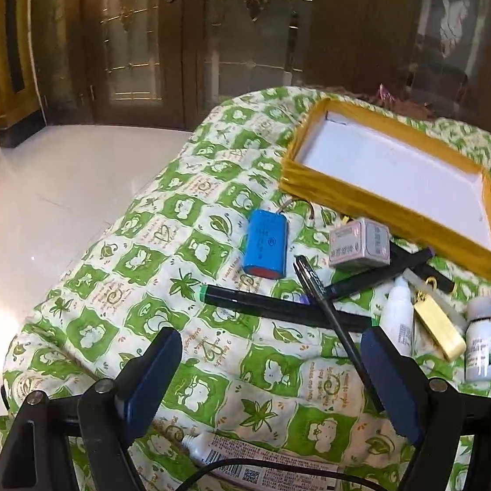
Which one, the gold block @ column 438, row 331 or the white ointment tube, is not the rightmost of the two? the white ointment tube
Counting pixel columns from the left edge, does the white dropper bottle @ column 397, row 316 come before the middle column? no
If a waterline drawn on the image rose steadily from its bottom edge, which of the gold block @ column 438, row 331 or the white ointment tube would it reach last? the gold block
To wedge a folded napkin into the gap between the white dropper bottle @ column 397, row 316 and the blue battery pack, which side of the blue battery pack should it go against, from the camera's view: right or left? right
